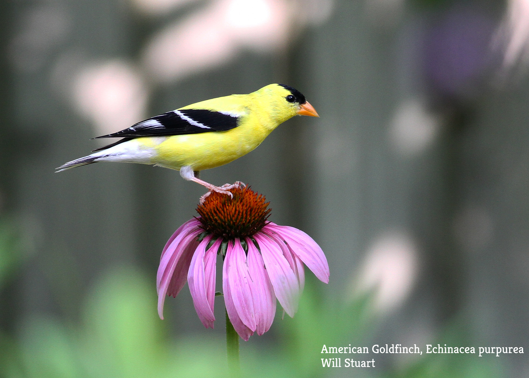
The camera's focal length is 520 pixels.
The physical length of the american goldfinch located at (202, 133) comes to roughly 5 in.
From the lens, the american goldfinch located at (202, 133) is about 9 in away.
